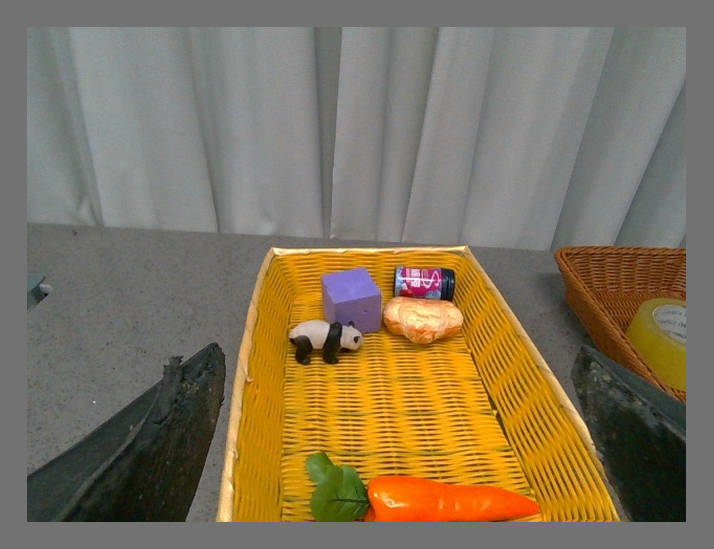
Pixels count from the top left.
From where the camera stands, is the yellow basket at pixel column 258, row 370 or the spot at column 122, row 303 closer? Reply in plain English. Closer: the yellow basket at pixel column 258, row 370
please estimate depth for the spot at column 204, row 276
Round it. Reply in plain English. That's 62 cm.
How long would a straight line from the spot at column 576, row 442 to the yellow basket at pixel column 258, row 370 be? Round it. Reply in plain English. They're about 28 cm apart.
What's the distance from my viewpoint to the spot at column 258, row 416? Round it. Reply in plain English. Somewhere near 36 cm.
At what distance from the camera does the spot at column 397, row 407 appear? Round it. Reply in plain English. Maybe 42 cm.
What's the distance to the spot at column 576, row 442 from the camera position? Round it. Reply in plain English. Roughly 33 cm.
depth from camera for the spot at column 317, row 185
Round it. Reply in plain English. Roughly 68 cm.
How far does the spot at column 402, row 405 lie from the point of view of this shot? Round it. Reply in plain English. I'd estimate 42 cm.
